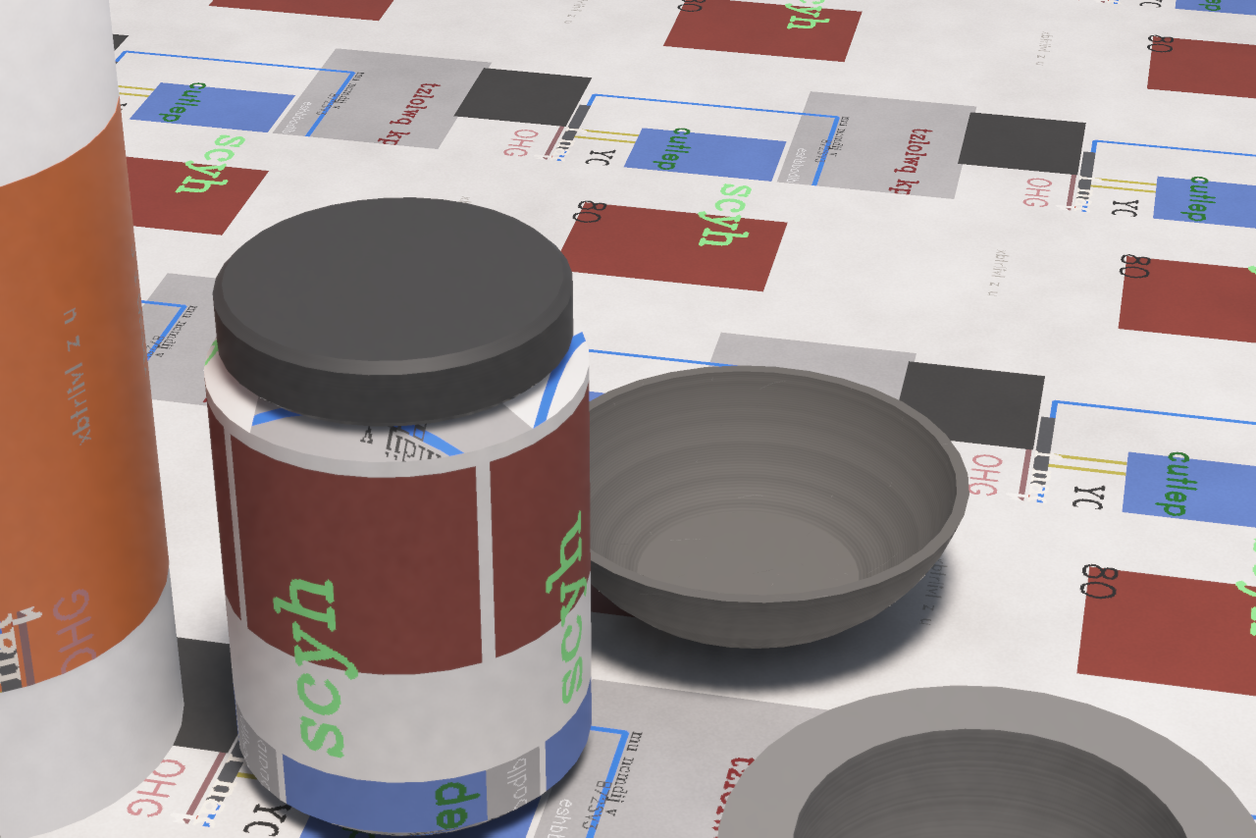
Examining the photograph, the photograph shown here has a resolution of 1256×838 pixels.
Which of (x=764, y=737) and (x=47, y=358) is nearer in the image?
(x=47, y=358)

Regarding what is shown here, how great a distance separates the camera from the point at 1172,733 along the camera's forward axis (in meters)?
0.620

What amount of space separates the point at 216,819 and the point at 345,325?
126 mm

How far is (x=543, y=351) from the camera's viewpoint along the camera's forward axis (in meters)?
0.542

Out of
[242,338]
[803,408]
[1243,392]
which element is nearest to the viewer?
[242,338]

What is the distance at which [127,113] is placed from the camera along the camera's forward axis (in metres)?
0.901

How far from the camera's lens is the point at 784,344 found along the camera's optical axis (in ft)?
2.530

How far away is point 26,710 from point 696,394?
20.1 centimetres

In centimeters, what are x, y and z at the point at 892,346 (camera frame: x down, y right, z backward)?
(-2.1, 7.5, -77.0)

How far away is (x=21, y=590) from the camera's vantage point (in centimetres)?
55.7

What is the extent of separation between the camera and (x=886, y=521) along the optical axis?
674 mm

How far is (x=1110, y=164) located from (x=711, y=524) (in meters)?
0.252

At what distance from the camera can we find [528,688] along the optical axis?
57.4 cm

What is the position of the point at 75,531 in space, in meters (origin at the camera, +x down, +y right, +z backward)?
(0.023, -0.114, -0.559)

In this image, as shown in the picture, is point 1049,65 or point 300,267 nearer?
point 300,267

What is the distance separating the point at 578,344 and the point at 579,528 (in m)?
0.039

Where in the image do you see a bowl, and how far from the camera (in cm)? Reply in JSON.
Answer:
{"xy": [764, 502], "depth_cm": 69.1}

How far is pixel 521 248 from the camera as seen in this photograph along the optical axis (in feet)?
1.853
